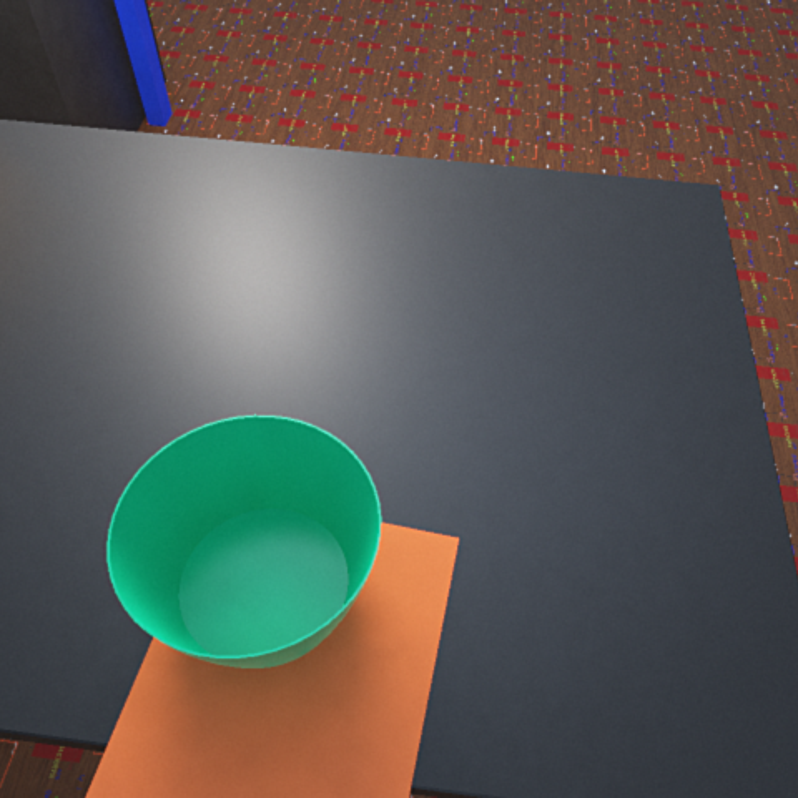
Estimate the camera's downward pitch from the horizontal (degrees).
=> 53°
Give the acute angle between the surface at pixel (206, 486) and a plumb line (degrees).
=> 16°
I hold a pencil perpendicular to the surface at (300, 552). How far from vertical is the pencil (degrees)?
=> 0°
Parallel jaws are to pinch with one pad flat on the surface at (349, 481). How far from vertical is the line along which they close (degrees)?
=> 76°
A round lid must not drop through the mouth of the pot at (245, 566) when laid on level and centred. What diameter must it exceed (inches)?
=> 8.6 inches
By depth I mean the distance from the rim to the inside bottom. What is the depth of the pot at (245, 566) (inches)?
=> 4.5 inches
